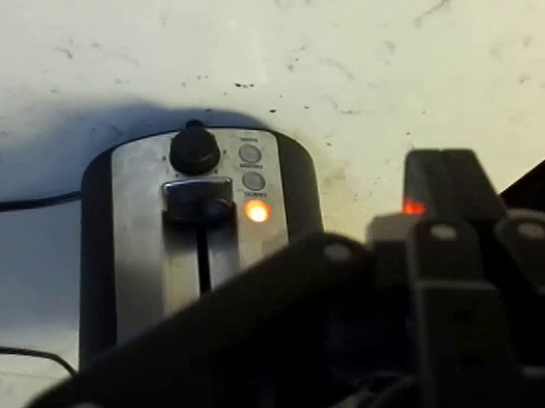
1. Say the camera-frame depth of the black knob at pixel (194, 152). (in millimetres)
The black knob at pixel (194, 152) appears at a camera distance of 430 millimetres.
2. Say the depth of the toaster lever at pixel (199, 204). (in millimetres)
The toaster lever at pixel (199, 204) appears at a camera distance of 428 millimetres.
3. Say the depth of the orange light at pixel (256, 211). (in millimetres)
The orange light at pixel (256, 211) appears at a camera distance of 428 millimetres.
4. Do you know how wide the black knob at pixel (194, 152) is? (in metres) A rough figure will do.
The physical width of the black knob at pixel (194, 152) comes out to 0.03 metres.
